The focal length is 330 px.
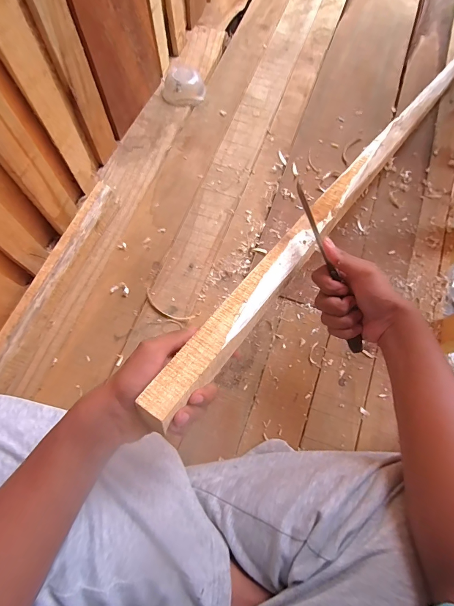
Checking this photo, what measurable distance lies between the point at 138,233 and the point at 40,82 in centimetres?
26.4

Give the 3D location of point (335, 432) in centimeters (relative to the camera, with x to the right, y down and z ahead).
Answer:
(17.4, 20.8, 53.4)

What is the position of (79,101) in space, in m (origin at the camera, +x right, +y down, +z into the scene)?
(-0.251, -0.343, 0.564)

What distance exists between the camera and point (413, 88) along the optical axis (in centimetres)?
78.2

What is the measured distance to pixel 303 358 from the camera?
57.1 cm

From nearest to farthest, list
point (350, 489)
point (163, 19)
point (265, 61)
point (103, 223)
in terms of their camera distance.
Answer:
point (350, 489)
point (103, 223)
point (163, 19)
point (265, 61)

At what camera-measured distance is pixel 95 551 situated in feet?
1.064

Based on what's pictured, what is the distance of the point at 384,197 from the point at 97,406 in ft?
2.159

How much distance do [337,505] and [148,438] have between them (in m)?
0.254

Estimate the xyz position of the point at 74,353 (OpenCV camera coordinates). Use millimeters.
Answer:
(-259, 85, 563)

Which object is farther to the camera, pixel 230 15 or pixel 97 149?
pixel 230 15

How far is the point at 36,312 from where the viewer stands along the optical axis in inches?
21.60

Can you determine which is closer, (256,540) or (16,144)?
(256,540)

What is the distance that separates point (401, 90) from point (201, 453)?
904 mm

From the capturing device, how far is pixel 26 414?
39.1cm

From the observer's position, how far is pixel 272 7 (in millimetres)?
892

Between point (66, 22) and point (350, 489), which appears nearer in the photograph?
point (350, 489)

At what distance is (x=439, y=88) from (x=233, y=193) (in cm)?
49.6

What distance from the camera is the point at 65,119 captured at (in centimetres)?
54.2

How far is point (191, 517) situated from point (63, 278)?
425 millimetres

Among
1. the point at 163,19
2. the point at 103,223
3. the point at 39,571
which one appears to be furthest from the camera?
the point at 163,19

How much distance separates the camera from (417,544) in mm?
307

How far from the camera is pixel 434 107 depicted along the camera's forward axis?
2.492ft
